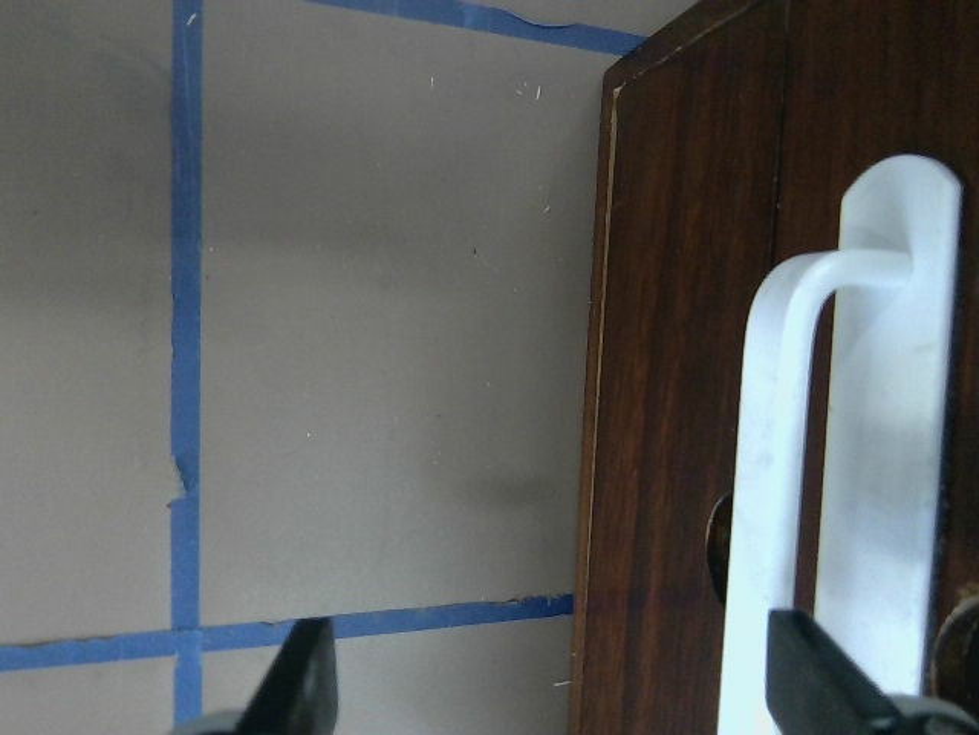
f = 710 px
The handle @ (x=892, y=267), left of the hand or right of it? Right
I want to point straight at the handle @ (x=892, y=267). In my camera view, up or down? Up
